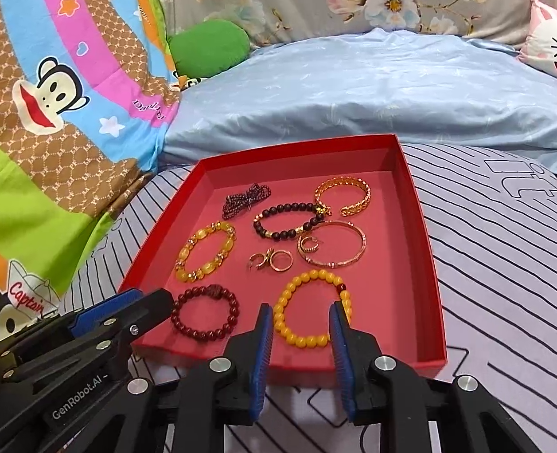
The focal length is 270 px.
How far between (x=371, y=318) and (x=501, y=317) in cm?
10.1

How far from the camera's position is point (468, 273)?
17.5cm

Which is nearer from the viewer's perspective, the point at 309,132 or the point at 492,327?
the point at 492,327

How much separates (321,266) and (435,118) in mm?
316

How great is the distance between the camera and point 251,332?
98 millimetres

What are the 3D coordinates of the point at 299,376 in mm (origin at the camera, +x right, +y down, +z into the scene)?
(10, 79, 130)

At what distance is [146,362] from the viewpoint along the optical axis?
0.651ft

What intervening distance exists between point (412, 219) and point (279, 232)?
125 millimetres

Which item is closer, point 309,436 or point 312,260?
point 309,436

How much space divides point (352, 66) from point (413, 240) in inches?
21.44

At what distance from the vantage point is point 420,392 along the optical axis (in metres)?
0.057

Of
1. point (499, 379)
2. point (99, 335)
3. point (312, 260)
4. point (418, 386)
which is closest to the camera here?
point (418, 386)

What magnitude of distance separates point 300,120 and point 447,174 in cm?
25.4

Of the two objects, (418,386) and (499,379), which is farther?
(499,379)

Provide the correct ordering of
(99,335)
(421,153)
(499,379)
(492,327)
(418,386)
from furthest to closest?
(421,153) → (492,327) → (499,379) → (99,335) → (418,386)

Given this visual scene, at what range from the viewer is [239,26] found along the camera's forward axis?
3.110 ft

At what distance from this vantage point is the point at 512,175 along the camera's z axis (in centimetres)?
23.6

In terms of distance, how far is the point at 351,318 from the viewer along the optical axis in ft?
0.593

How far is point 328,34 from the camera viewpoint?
92.2 cm

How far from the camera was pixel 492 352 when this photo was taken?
126 mm

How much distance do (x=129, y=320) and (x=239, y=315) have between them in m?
0.107

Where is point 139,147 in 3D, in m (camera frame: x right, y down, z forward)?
(-0.281, -0.161, 0.488)

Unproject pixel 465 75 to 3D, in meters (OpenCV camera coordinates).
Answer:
(0.398, -0.344, 0.432)
